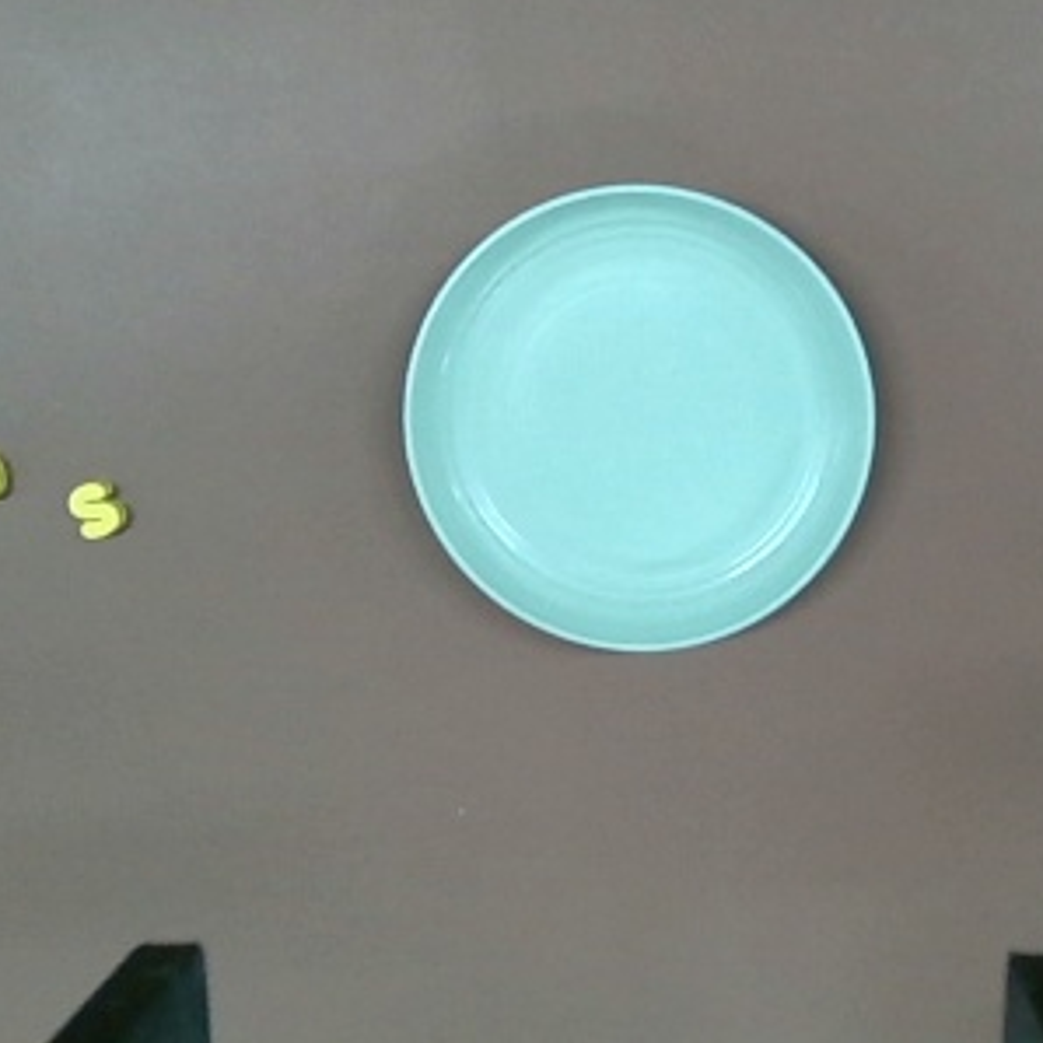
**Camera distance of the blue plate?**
0.593 meters

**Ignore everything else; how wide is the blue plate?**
0.198 meters

